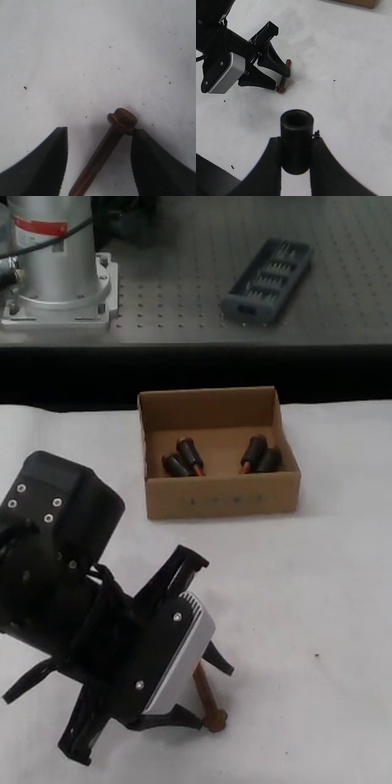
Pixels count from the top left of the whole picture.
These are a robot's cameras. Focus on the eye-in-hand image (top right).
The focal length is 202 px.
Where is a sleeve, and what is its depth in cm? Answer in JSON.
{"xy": [297, 131], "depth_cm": 9.7}
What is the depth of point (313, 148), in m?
0.101
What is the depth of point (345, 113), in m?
0.383
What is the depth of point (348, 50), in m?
0.418
